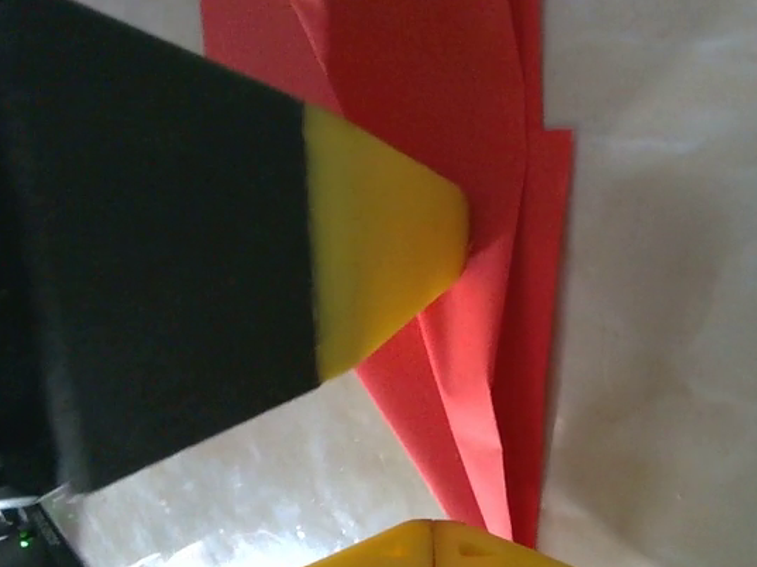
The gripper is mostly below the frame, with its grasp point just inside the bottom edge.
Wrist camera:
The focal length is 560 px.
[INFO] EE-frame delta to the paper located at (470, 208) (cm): 0.7 right, 5.1 up, 2.9 forward
